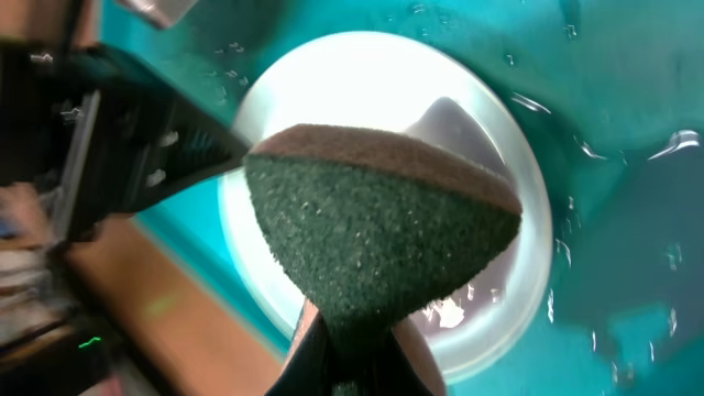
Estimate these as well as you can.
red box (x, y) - not found
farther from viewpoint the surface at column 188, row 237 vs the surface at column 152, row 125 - the surface at column 188, row 237
